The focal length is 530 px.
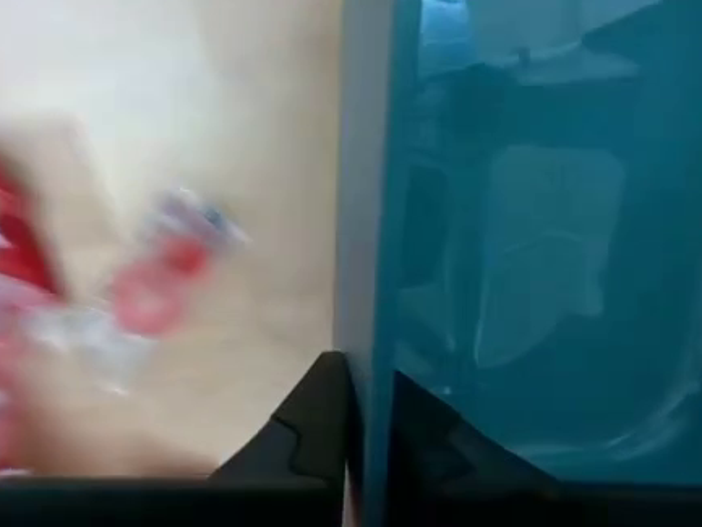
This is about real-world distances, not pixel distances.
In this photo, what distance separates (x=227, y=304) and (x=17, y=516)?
0.17 m

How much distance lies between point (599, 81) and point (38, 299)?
0.21 m

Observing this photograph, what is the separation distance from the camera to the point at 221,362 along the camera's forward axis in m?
0.21

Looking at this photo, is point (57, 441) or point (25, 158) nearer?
point (25, 158)

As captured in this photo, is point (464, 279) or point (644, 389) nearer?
point (464, 279)

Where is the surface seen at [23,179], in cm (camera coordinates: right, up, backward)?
(-11.9, 3.1, -17.9)

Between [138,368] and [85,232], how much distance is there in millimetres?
58

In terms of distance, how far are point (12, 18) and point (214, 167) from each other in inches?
3.28

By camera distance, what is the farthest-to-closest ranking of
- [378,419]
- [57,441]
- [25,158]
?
[57,441] → [25,158] → [378,419]

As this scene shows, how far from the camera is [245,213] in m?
0.20

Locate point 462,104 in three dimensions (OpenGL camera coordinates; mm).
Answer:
(36, 51, -176)

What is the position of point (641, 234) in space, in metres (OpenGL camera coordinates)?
(0.103, 0.010, -0.198)

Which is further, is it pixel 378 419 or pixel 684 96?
pixel 684 96

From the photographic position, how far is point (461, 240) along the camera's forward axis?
0.597ft

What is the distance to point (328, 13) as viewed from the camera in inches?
7.25

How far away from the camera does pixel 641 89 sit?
18.9 centimetres

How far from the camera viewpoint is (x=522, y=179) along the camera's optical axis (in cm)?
18.4

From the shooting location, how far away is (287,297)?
20.6cm

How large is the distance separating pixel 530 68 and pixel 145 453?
20.7 centimetres

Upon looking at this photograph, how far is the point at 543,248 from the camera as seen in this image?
0.19m

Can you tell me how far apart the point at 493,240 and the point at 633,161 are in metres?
0.06

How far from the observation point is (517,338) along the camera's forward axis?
0.634 feet

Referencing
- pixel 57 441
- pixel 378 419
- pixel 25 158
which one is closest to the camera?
pixel 378 419
